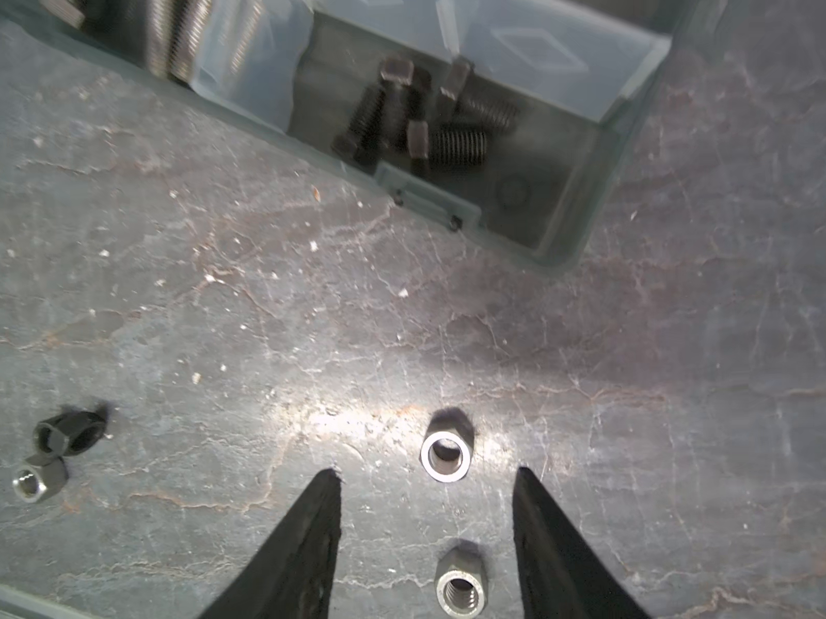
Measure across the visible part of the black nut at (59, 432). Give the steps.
True size ~ 4.1 cm
Opposite edges: (33, 432), (104, 432)
Size in the image = 104 - 33 = 71 px
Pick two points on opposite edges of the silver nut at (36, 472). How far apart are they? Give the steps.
True size ~ 2.6 cm
Opposite edges: (30, 456), (47, 497)
Size in the image = sqrt((47 - 30)**2 + (497 - 456)**2) = 44 px
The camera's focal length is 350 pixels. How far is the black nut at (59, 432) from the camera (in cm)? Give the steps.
Depth = focal length * true size / size in the image = 350 * 4.1 / 71 = 20.2 cm
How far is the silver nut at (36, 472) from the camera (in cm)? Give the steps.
Depth = focal length * true size / size in the image = 350 * 2.6 / 44 = 20.7 cm
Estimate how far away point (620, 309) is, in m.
0.157
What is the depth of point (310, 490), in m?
0.084
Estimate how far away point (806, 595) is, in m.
0.152
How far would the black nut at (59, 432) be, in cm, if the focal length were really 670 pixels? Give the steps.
Depth = focal length * true size / size in the image = 670 * 4.1 / 71 = 38.7 cm
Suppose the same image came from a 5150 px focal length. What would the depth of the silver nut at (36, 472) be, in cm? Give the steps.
Depth = focal length * true size / size in the image = 5150 * 2.6 / 44 = 304.3 cm
